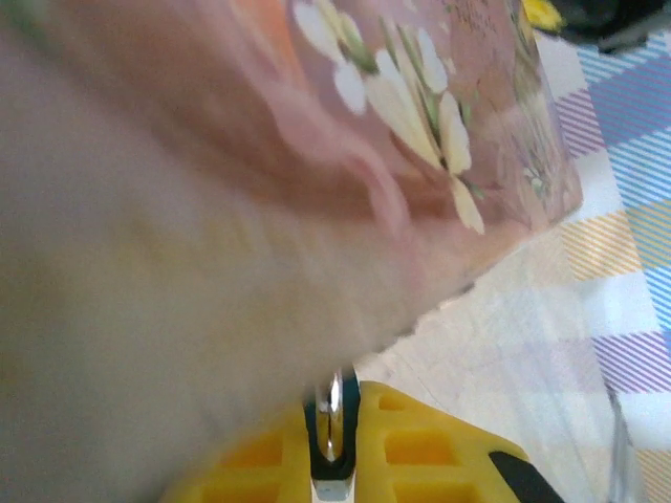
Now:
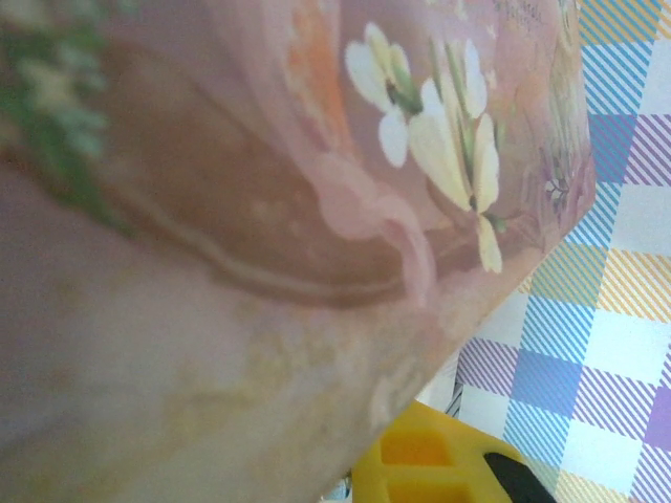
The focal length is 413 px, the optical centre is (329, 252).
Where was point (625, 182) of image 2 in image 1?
out of view
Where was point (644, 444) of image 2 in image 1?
out of view
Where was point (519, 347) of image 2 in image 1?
[661, 330]
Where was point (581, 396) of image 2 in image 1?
out of view
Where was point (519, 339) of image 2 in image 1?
[656, 321]
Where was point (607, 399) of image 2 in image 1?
out of view
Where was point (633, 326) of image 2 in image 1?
out of view
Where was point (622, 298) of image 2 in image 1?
out of view
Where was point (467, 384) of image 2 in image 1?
[620, 392]
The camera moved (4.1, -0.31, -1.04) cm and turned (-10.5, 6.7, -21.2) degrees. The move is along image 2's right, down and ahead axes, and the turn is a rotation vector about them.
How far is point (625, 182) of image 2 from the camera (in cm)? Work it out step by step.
Match in image 1: out of view, so can't triangulate
Depth ≈ 54.3 cm
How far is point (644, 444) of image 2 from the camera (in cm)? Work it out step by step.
Match in image 1: out of view, so can't triangulate
Depth ≈ 56.9 cm
